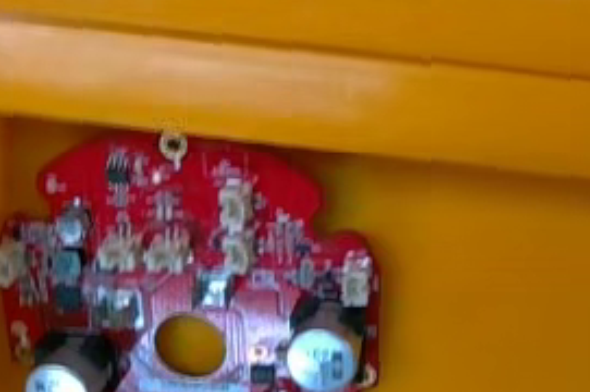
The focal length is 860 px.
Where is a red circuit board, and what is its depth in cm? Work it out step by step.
Location: (151, 231)
Edge pixels: (3, 301), (377, 301)
Size in pixels = 377 - 3 = 374 px
Physical size ~ 9.2 cm
Distance = focal length * physical size / size in pixels = 860 * 9.2 / 374 = 21.2 cm
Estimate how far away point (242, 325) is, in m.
0.205
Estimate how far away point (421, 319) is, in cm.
20.7
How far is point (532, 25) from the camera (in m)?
0.129
